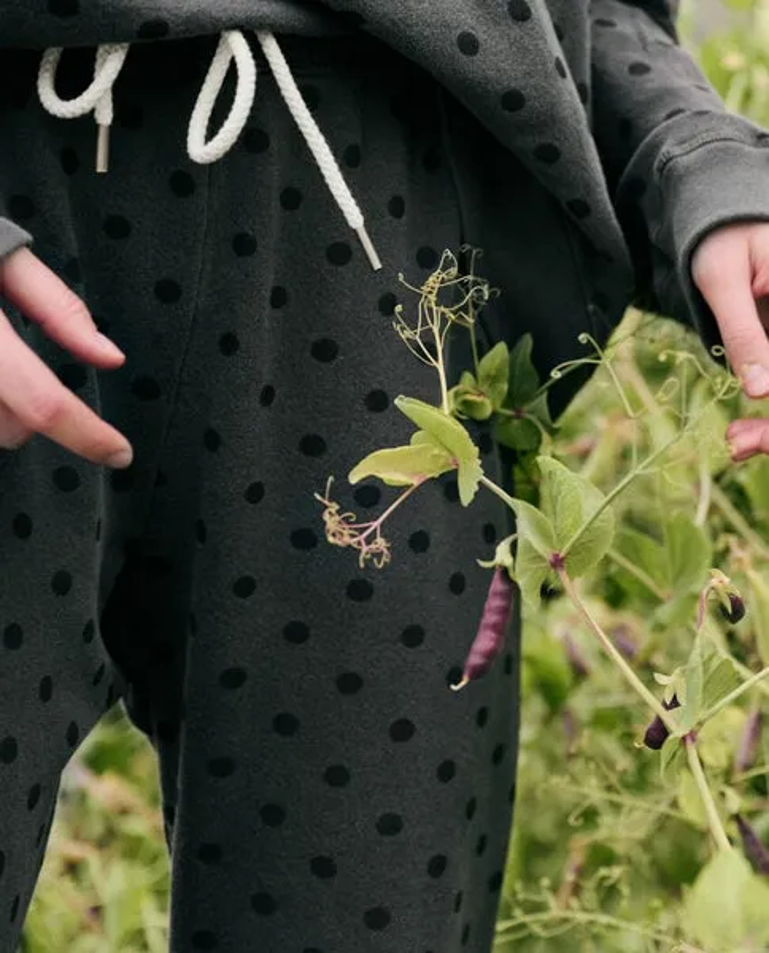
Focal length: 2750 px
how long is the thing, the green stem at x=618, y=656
About 0.1 metres.
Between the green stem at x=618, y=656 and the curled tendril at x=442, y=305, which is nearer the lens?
The green stem.
